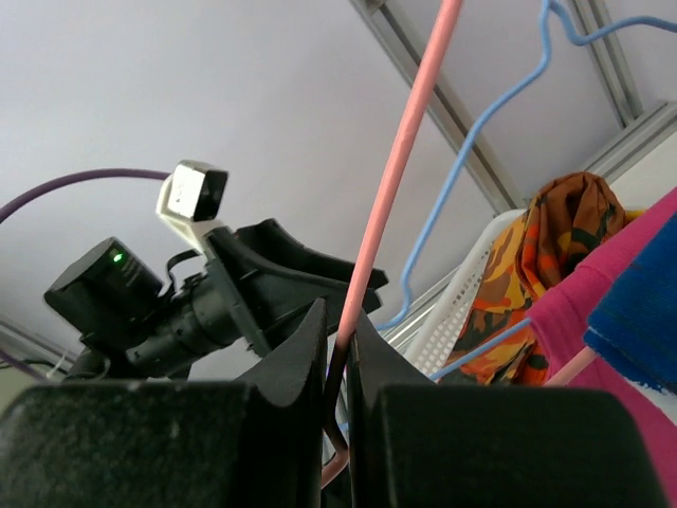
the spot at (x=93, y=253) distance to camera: 0.31 metres
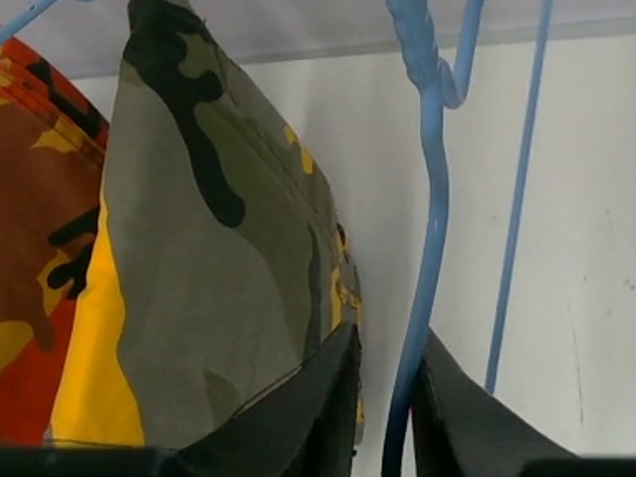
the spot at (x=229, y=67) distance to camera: 0.37 metres
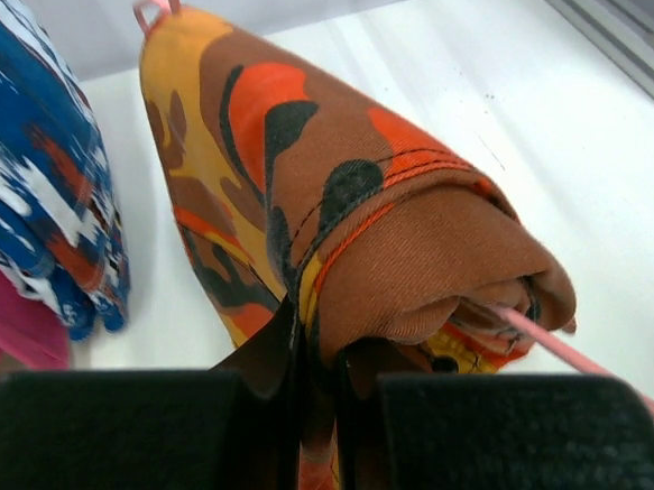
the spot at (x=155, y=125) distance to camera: 0.23 metres
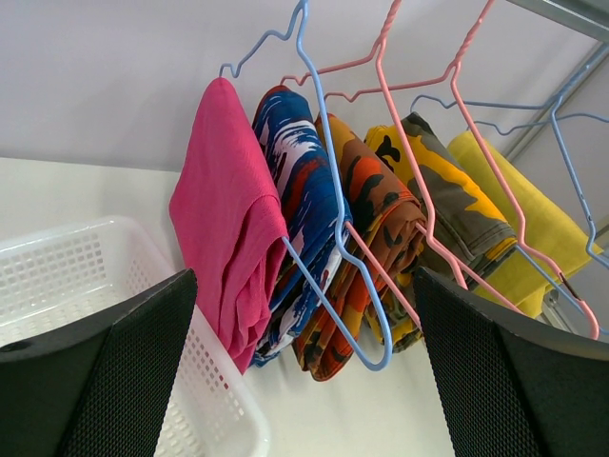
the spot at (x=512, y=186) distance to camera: 0.52 metres
